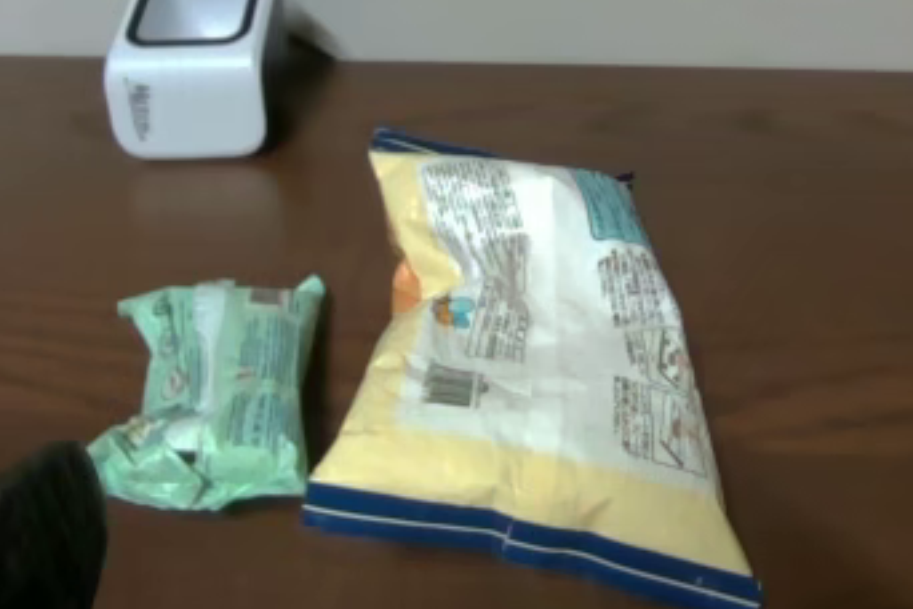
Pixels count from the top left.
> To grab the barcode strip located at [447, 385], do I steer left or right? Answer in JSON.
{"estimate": "left"}
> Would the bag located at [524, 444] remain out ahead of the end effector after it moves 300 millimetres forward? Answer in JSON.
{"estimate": false}
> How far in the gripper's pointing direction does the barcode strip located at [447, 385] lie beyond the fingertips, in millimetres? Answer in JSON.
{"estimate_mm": 145}
